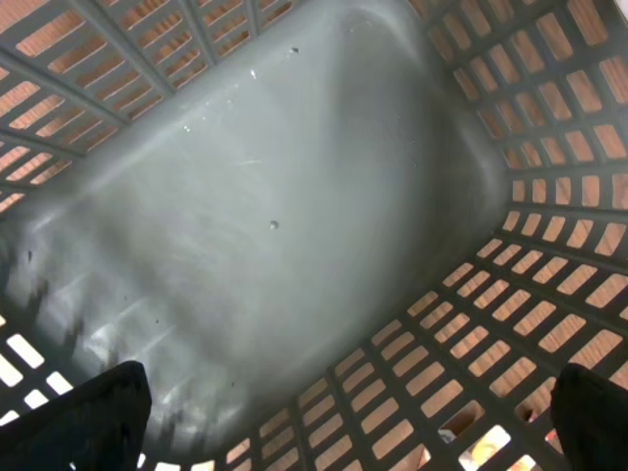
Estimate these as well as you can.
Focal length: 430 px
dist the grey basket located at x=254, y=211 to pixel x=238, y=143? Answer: 4.8 cm.
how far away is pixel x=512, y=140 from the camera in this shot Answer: 29.2 cm.
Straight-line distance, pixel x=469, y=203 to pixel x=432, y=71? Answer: 10.3 cm.
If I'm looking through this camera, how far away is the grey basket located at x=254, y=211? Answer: 30.5 cm.
